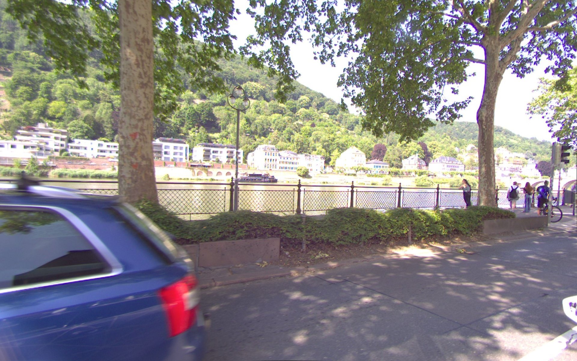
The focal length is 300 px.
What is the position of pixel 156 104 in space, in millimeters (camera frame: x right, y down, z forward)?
(-4251, -2369, 9371)

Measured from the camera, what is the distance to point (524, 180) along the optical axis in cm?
1625

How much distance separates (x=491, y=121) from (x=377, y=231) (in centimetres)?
747

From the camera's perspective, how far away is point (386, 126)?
58.4 ft

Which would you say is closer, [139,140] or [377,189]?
[139,140]

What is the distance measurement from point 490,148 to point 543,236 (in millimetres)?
3358

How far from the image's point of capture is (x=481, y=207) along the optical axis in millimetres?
9256

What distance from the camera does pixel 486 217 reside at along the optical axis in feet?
30.7

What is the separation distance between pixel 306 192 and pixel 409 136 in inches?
298

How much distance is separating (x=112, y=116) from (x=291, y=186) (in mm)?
6538

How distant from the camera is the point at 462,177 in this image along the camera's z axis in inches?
609

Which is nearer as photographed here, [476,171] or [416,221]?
[416,221]

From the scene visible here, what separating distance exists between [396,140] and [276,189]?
835 centimetres

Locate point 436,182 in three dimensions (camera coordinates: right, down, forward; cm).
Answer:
(724, 0, 1468)

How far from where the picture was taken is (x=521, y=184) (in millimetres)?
16332

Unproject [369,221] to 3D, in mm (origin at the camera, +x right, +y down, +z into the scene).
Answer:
(1824, 868, 6819)

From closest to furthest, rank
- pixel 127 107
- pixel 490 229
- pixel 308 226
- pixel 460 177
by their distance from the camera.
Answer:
pixel 127 107 → pixel 308 226 → pixel 490 229 → pixel 460 177

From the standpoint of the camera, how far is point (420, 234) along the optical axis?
7670mm

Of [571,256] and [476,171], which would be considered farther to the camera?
[476,171]

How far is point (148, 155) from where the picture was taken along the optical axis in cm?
520

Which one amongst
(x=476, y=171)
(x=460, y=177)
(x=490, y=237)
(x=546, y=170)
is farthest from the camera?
(x=460, y=177)

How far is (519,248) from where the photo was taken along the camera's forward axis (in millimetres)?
7440

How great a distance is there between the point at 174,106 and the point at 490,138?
11343mm
